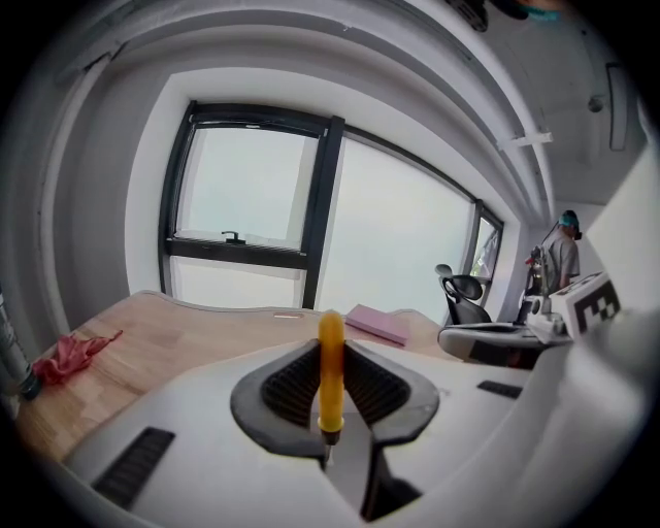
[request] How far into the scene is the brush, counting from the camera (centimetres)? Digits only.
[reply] Not in the image.
[request] Where in the image can you see the yellow handle?
[reply] (330, 371)
